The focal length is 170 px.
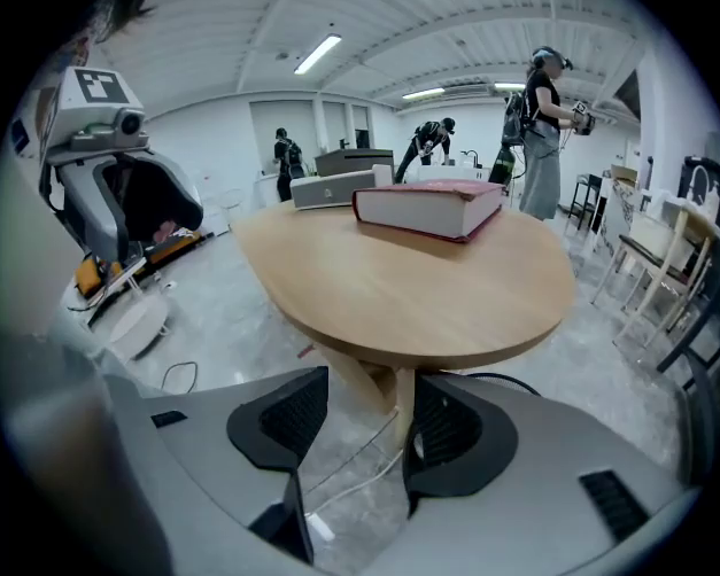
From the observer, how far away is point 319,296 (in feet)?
0.41

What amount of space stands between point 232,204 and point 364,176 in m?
3.94

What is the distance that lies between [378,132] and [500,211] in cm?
606.2

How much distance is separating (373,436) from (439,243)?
1.582 feet

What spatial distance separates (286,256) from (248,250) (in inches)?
4.02

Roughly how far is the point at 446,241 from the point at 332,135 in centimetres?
544.8

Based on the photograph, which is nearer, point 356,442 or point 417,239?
point 417,239

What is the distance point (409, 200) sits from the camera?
17.9cm

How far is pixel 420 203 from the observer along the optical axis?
17.2 cm

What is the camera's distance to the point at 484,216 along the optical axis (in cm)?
19.9

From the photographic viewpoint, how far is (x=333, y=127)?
3.64m

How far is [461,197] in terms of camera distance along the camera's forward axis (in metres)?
0.14

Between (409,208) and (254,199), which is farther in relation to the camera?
(254,199)

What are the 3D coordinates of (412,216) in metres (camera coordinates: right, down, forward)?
(0.061, -0.084, 0.188)

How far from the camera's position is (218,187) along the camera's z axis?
2588 mm

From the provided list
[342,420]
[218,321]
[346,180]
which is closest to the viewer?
[346,180]

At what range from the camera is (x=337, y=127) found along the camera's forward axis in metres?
3.69

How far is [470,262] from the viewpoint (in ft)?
0.43

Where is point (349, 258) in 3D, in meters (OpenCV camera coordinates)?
(-0.010, -0.028, 0.164)

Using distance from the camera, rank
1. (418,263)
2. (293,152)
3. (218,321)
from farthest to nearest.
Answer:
(293,152) > (218,321) > (418,263)

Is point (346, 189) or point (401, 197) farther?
point (346, 189)

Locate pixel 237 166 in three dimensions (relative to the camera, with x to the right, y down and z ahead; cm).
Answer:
(-252.4, -244.8, 268.4)

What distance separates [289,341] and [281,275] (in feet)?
1.97
